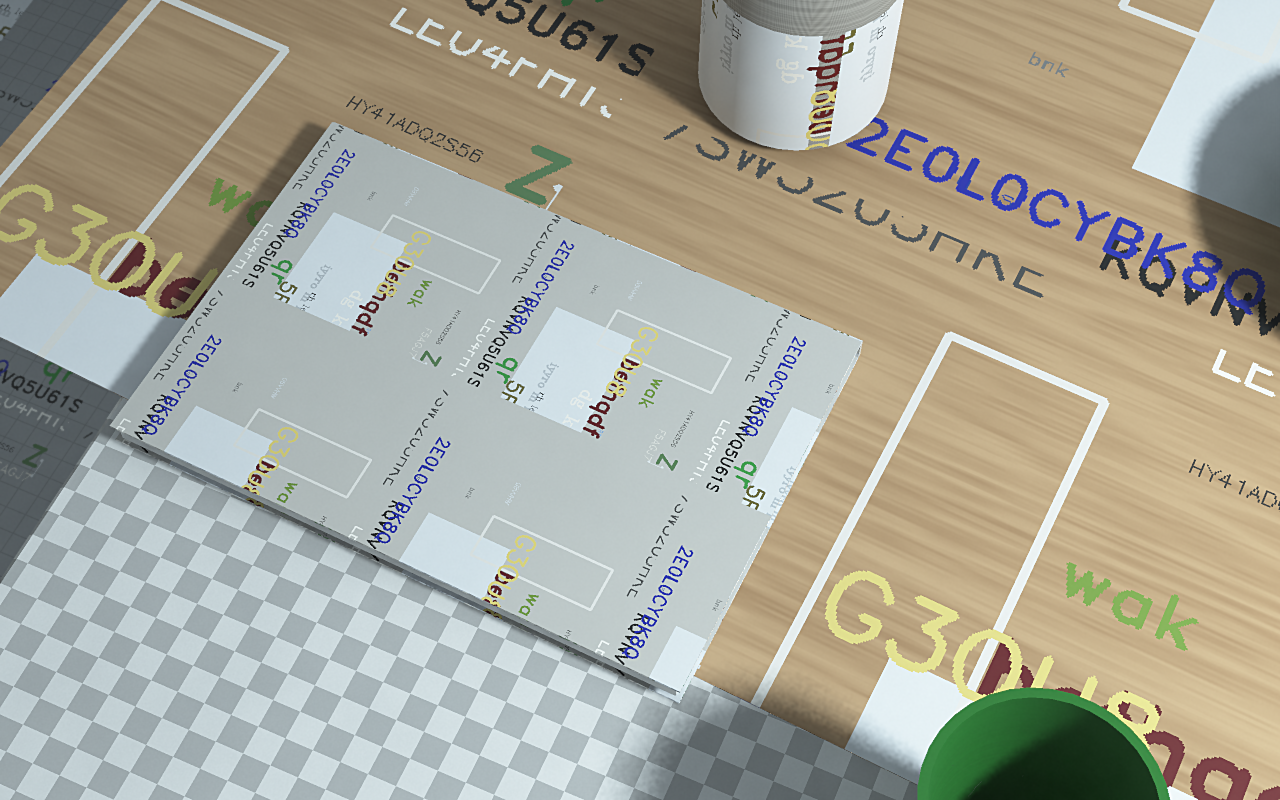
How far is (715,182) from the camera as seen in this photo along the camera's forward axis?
0.738 meters

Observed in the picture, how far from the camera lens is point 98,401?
1.507 m

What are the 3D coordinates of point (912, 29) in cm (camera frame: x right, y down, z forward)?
(10.8, -14.7, 77.7)

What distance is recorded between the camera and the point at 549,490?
660 millimetres

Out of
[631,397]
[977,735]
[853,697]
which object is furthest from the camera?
[631,397]

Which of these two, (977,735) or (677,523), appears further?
(677,523)

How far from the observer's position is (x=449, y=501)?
65.7cm

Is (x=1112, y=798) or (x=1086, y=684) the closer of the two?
(x=1112, y=798)

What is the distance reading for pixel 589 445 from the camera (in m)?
0.669

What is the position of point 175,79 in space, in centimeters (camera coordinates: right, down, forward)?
(-18.0, -12.4, 76.1)

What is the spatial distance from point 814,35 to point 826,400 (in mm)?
127

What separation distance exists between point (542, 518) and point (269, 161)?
0.189 meters

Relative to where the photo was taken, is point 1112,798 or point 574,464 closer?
point 1112,798

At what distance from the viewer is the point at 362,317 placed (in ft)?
2.277

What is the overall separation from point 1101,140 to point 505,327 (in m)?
0.242

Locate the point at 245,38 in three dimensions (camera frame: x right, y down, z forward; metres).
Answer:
(-0.155, -0.142, 0.772)

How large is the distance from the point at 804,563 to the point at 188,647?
20.5 centimetres

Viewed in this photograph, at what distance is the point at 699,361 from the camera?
0.686 m

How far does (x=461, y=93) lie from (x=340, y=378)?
140 mm

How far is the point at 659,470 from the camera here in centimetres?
66.4

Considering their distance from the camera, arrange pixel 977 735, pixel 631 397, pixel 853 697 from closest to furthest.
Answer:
pixel 977 735 < pixel 853 697 < pixel 631 397

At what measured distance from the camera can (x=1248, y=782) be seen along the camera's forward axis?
24.44 inches

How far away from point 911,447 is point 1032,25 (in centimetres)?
20.2
